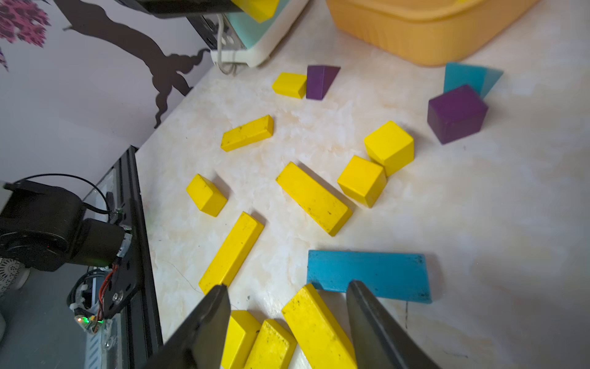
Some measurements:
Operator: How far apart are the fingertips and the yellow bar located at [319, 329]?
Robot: Distance is 8.1 cm.
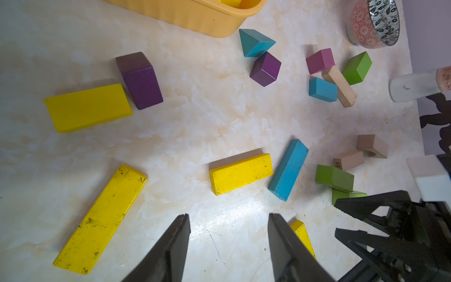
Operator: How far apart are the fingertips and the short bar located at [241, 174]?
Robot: Distance is 11.6 cm.
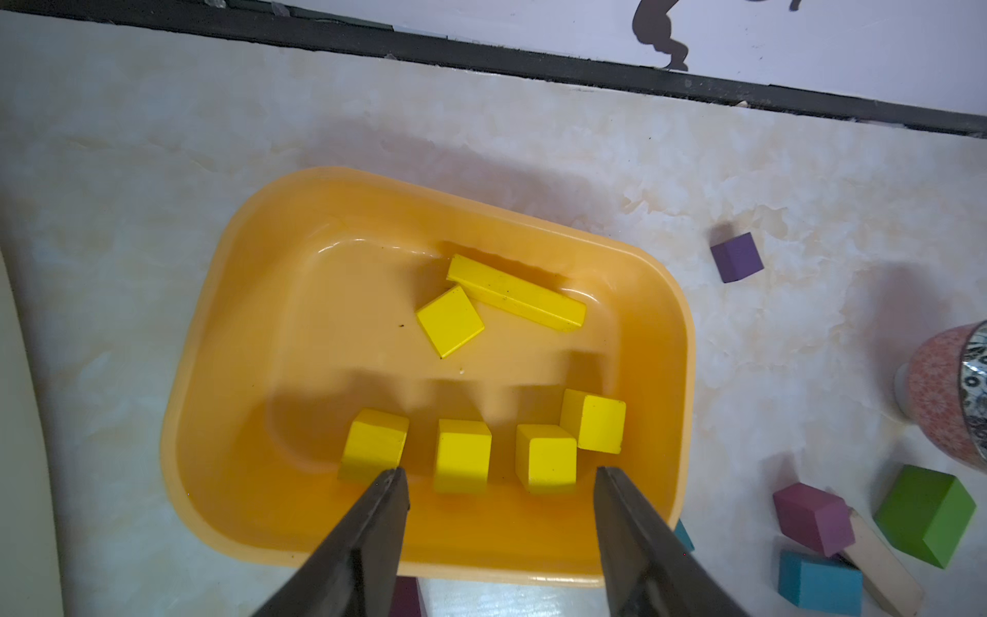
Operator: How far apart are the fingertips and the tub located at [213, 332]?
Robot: Distance is 14.0 cm.
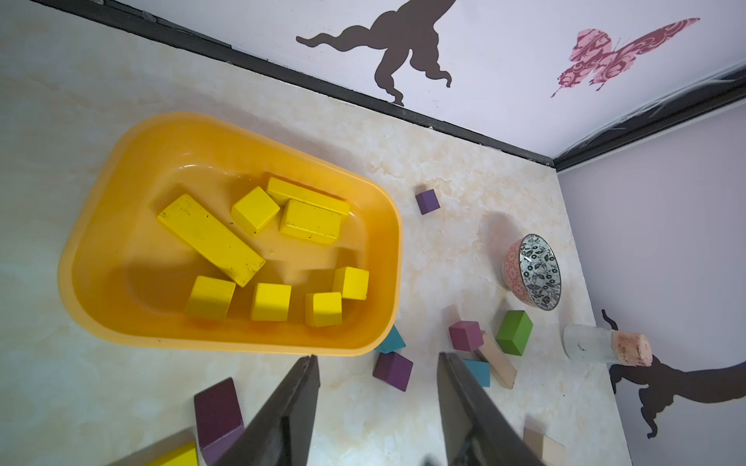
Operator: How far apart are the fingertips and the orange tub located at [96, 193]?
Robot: Distance is 20.6 cm.
